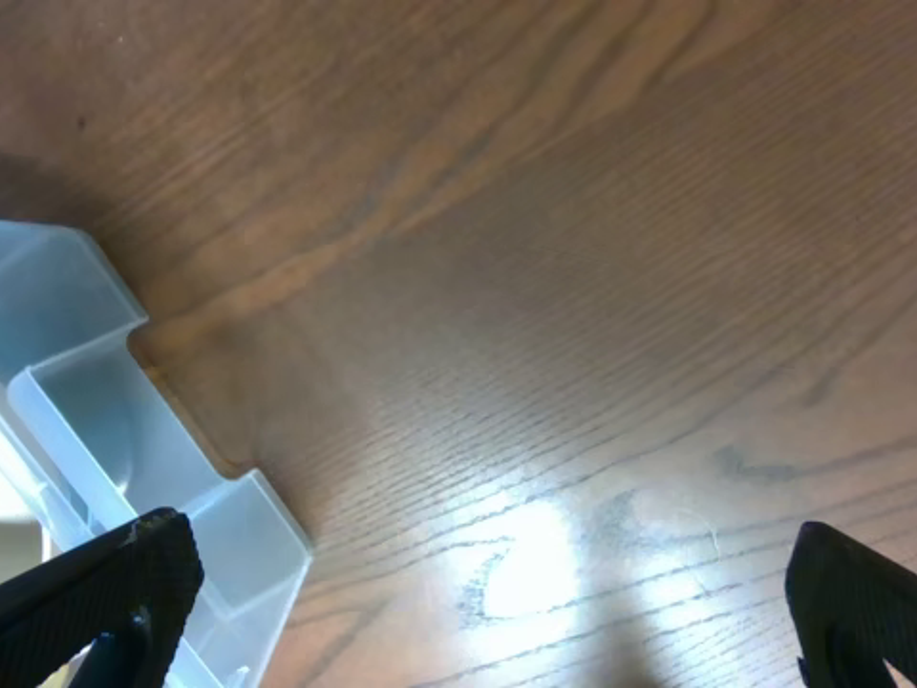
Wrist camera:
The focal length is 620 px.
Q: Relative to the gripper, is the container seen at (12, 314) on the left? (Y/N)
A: Y
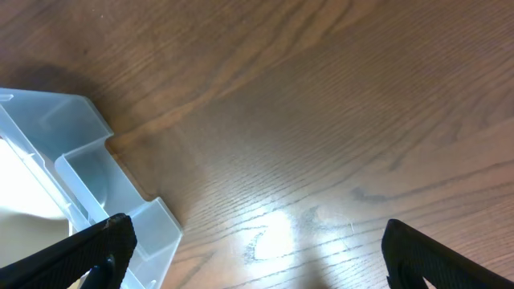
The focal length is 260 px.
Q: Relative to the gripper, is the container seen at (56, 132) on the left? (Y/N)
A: Y
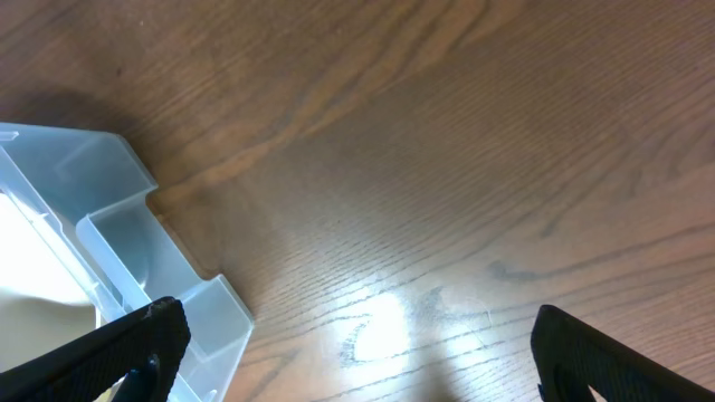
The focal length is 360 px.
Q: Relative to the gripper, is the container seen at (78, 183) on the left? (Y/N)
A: Y
